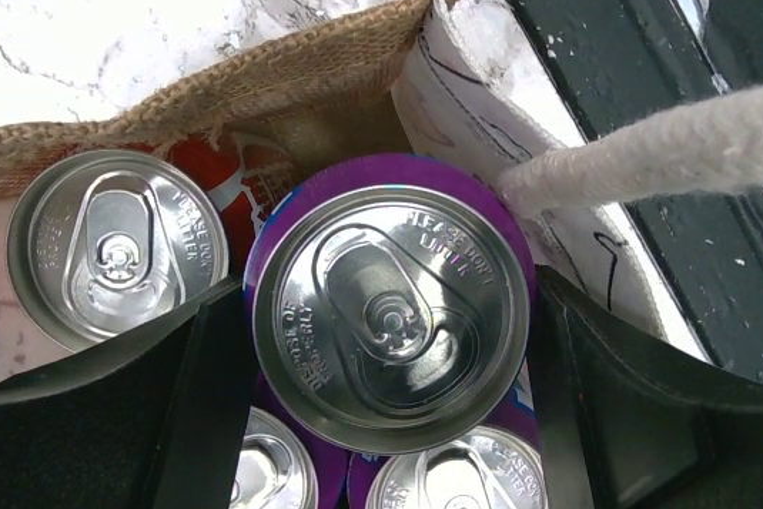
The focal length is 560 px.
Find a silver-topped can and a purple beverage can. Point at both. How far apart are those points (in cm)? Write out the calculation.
Silver-topped can: at (114, 238), depth ≈ 13.4 cm
Purple beverage can: at (330, 459), depth ≈ 15.1 cm
Difference across the image ≈ 7.8 cm
Depth difference = 15.1 - 13.4 = 1.7 cm
Distance = √(difference across the image² + depth difference²) = √(7.8² + 1.7²) = 8.0 cm
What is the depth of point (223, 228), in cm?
13.7
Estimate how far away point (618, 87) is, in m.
0.254
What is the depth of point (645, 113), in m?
0.256
